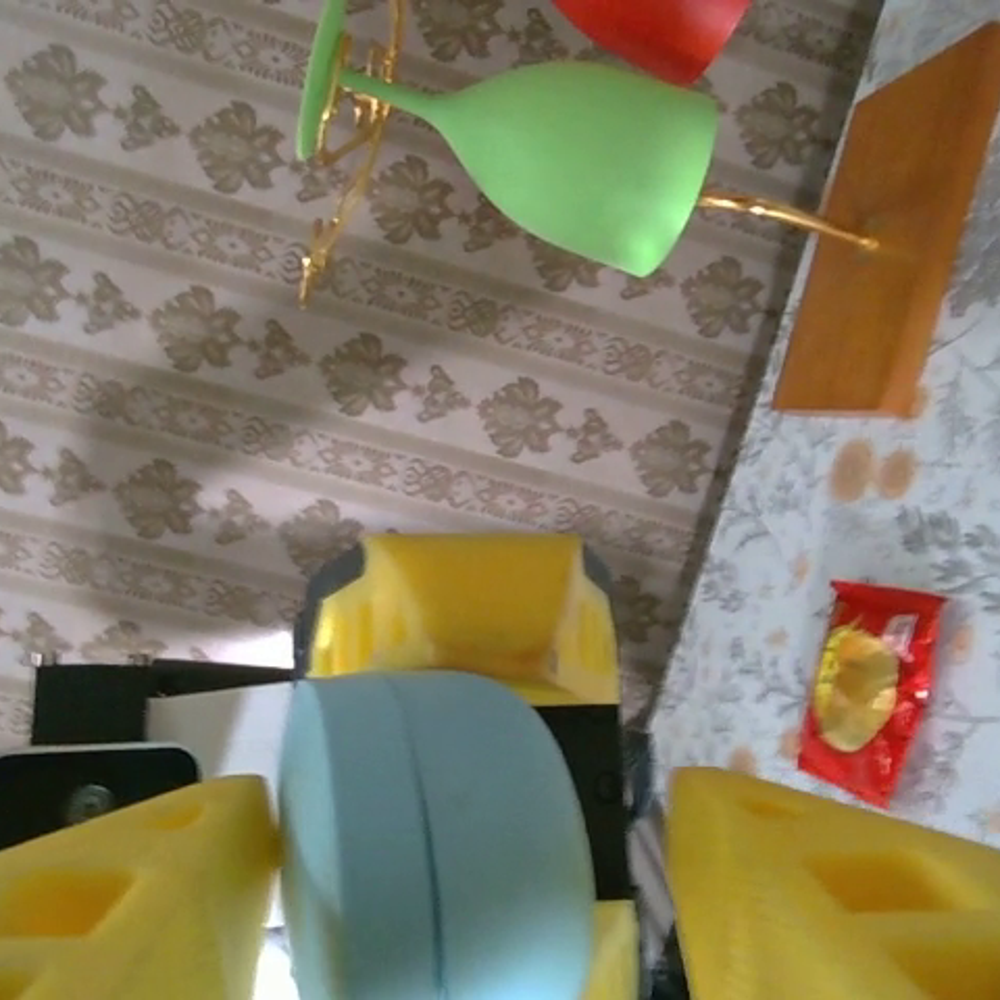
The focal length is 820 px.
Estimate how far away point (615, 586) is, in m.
0.72
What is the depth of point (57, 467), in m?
0.65
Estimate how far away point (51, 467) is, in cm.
65.3
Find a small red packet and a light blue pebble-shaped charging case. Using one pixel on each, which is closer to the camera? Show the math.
Small red packet: pixel (869, 692), depth ≈ 39.1 cm
Light blue pebble-shaped charging case: pixel (436, 880), depth ≈ 6.9 cm
Depths: 6.9 < 39.1
Answer: light blue pebble-shaped charging case
